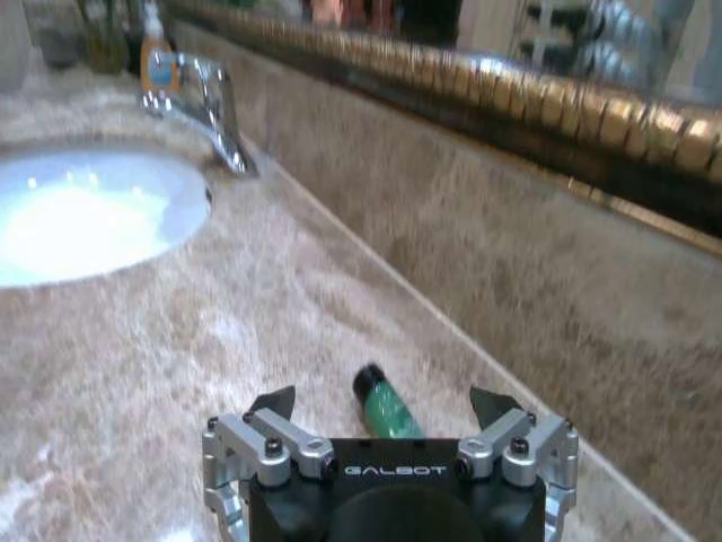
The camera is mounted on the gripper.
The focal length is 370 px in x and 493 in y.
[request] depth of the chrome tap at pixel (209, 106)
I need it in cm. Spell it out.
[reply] fifty-nine centimetres
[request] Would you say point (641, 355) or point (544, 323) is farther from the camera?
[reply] point (544, 323)
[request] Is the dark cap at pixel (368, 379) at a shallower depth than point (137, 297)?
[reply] yes
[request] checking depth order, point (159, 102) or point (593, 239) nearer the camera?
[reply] point (593, 239)
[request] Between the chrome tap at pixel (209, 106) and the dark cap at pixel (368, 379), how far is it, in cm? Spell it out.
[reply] forty-nine centimetres
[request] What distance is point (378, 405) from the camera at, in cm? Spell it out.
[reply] twenty-four centimetres
